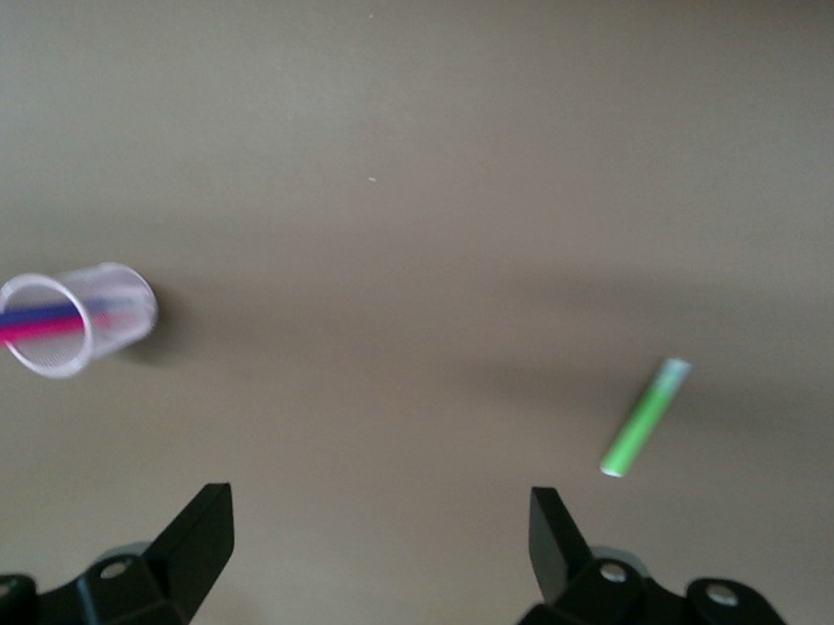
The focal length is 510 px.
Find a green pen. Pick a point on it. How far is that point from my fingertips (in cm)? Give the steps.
Where the fingertips would meet: pixel (387, 498), depth ≈ 16.4 cm
Green pen: pixel (656, 400), depth ≈ 47.7 cm
Forward = object depth - fingertip depth = 47.7 - 16.4 = 31.3 cm
Right of the fingertips ≈ 23.5 cm
Down from the fingertips ≈ 2.2 cm
Distance = √(forward² + right² + down²) = √(31.3² + 23.5² + 2.2²) = 39.2 cm
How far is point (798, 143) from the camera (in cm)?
41.6
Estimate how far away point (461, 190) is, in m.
0.461
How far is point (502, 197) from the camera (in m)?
0.458
